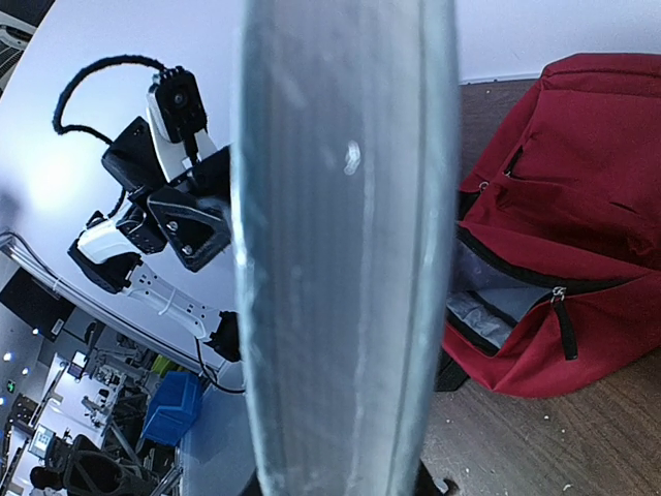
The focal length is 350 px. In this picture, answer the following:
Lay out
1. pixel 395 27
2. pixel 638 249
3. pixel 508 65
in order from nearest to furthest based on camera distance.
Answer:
pixel 395 27 < pixel 638 249 < pixel 508 65

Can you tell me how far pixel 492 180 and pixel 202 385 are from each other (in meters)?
0.94

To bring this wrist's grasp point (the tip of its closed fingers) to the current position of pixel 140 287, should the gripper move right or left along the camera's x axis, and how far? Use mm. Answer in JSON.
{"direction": "left", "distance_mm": 342}

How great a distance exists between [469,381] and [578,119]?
319 millimetres

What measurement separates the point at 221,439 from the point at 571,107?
2.909 ft

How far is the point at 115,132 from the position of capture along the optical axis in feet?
2.15

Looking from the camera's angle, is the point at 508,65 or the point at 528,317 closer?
the point at 528,317

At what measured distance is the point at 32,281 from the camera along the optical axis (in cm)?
75.6

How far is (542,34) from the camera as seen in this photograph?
0.43 meters

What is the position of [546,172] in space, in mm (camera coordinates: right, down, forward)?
(239, -83, 342)

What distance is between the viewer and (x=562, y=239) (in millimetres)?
296

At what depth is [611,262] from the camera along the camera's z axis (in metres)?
0.20

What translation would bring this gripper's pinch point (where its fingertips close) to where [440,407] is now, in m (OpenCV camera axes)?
(0.111, 0.120, 0.248)

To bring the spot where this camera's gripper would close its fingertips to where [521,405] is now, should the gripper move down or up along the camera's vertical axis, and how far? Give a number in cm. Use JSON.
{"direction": "down", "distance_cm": 9.2}

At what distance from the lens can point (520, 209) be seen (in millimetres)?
365

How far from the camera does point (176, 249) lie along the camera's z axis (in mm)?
242

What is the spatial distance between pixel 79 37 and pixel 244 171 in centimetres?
88.6

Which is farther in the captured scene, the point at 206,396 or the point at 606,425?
the point at 206,396

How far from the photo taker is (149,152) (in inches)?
11.21

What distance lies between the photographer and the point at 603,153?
0.926ft

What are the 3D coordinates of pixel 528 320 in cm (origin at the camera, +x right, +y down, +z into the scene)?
(15.6, 6.1, 25.1)

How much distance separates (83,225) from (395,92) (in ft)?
3.00

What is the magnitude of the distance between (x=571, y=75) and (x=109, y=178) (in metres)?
0.89

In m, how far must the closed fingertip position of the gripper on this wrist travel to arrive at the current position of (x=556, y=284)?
0.21

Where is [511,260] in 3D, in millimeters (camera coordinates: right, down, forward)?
(134, 12, 244)

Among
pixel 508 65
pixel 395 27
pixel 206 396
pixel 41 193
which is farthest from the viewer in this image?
pixel 206 396

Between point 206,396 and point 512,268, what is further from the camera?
point 206,396
